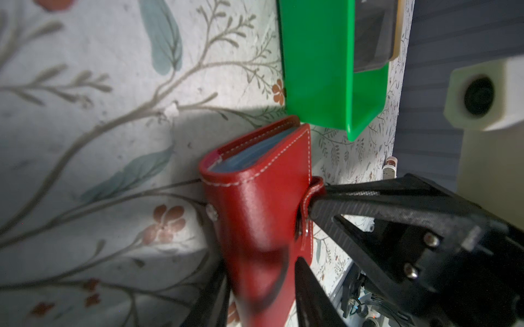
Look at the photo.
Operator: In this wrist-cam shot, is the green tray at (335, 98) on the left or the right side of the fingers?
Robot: right
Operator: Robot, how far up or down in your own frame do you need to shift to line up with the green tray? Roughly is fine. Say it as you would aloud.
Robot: up seven centimetres
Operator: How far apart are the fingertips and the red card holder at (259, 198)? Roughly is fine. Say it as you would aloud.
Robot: four centimetres
